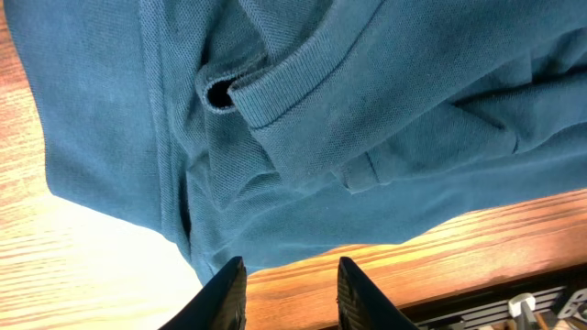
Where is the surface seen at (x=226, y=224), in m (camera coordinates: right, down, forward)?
(-0.045, 0.038, 0.196)

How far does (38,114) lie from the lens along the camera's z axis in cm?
15.9

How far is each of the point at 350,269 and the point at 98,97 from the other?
15.7 cm

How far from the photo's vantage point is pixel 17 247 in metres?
0.209

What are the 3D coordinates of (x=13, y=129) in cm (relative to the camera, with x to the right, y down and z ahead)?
(-15.5, -2.0, 16.3)

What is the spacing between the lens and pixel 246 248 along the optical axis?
0.223m

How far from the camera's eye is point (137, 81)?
0.152m

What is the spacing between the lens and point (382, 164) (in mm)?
182

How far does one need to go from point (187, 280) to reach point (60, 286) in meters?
0.098

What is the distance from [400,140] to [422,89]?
3.4cm

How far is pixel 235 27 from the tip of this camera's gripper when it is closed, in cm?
11.2

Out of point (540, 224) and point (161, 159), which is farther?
point (540, 224)

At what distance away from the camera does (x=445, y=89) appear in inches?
6.34

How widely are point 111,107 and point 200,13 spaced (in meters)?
0.073

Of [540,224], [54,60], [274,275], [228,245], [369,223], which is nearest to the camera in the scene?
[54,60]

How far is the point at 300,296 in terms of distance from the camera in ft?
0.993

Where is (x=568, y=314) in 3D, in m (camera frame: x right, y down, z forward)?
(0.344, 0.187, 0.370)

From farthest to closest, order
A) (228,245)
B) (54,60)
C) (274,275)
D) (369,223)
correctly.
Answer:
(274,275) → (369,223) → (228,245) → (54,60)

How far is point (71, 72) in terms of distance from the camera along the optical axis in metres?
0.150

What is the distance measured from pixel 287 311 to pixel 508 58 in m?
0.292

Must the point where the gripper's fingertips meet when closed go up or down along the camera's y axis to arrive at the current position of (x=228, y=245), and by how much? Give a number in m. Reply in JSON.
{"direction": "down", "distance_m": 0.024}

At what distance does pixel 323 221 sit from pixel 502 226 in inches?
7.67

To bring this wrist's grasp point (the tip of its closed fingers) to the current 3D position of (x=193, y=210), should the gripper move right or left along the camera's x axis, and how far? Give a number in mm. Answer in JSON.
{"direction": "left", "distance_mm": 65}

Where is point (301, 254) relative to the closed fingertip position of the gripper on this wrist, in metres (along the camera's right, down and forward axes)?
(0.007, 0.041, 0.156)

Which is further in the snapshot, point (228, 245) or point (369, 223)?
point (369, 223)

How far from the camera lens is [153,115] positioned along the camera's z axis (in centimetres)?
16.1
